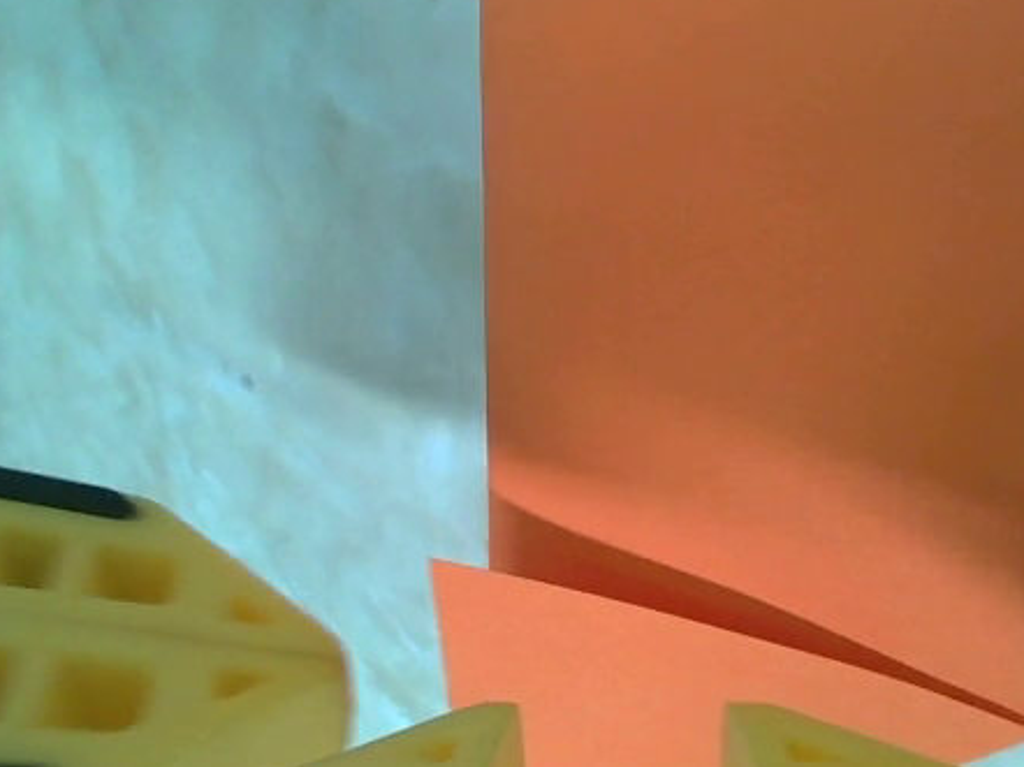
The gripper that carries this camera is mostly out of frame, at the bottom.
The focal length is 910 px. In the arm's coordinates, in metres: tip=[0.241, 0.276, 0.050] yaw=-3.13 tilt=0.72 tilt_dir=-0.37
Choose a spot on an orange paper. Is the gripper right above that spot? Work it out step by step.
Orange paper: at (828, 147)
Where the gripper would land: (827, 601)
Offset right in the picture ≈ -0.001 m
Offset up in the picture ≈ 0.061 m
Picture right, in the arm's axes = (cos(yaw), sin(yaw)) = (cos(-3.13), sin(-3.13)) = (-1.000, -0.012)
Picture up, in the arm's axes = (-sin(yaw), cos(yaw)) = (0.012, -1.000)
Move = offset right × picture right + offset up × picture up = -0.001 × (-1.000, -0.012) + 0.061 × (0.012, -1.000) = (0.002, -0.061) m
New position = tip + move = (0.241, 0.276) + (0.002, -0.061) = (0.243, 0.215) m
Length of the move = √(0.002² + (-0.061)²) = 0.061 m
Lined up (within 0.02 m)? 0.061 ≥ 0.02, so no
